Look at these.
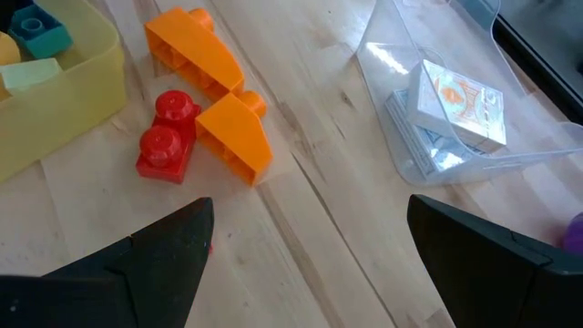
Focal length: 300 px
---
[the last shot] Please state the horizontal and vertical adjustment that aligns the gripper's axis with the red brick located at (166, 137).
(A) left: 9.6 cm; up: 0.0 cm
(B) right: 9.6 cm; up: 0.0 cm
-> A
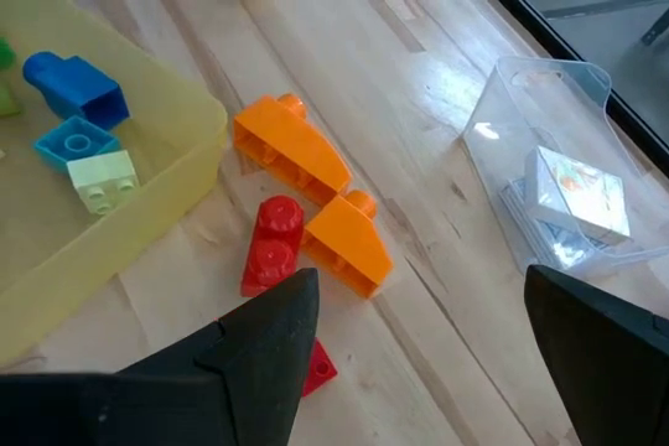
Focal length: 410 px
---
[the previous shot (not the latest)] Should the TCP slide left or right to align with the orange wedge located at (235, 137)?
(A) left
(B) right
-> A
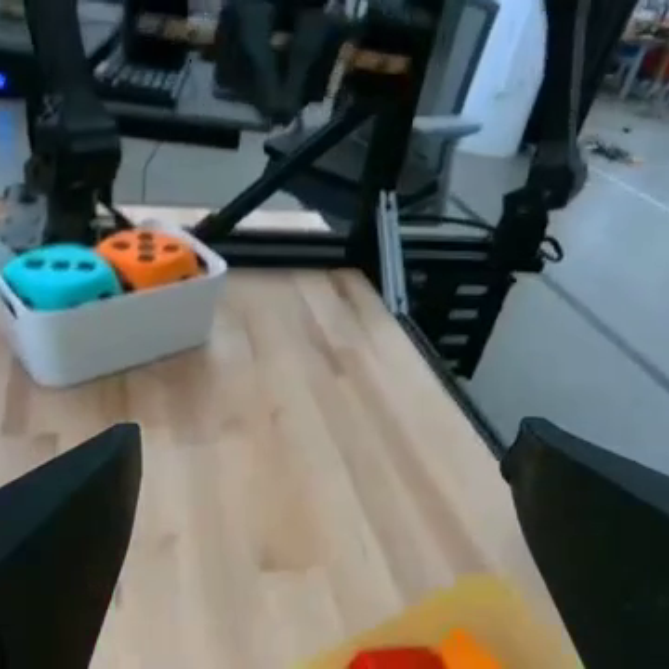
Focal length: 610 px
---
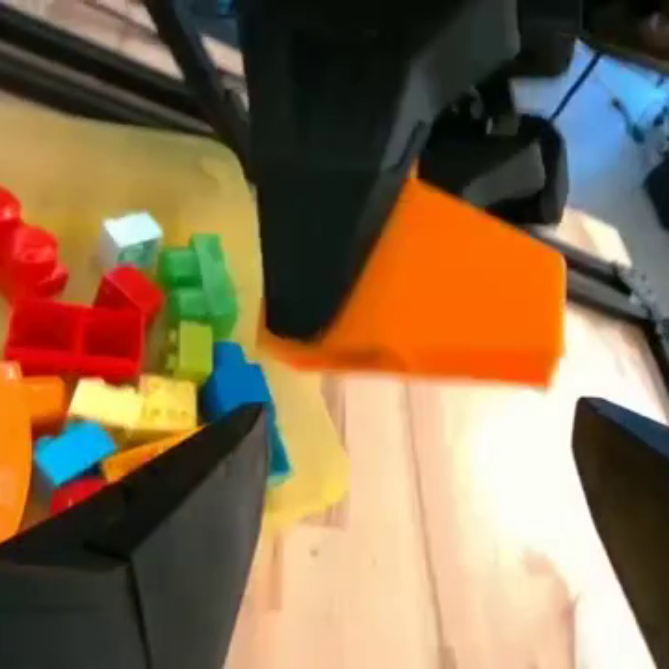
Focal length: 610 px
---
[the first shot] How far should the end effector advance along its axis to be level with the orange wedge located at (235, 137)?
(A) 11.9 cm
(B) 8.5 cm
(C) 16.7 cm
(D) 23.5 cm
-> A
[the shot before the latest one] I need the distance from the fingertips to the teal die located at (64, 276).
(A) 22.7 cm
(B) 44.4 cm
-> B
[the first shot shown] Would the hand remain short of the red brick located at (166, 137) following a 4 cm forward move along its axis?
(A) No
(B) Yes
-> B
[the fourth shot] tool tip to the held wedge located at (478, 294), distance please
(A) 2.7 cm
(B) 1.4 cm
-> A
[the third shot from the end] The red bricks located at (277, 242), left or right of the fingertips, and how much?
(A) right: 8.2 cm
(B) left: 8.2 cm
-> B
